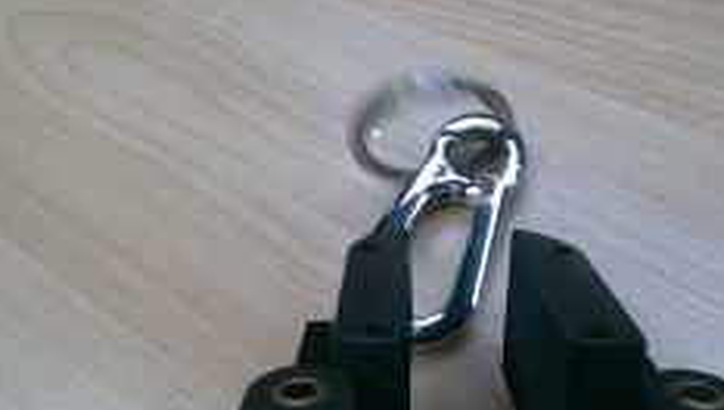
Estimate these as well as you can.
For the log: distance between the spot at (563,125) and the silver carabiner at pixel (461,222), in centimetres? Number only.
3.2
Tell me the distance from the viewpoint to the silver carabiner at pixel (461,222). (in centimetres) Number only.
12.4
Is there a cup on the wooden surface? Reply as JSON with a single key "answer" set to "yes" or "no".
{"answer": "no"}
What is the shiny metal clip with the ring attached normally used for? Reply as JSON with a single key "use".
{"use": "holding keys and clipping them to something such as a belt loop or bag"}
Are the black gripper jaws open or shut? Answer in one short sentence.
The black gripper jaws are open.
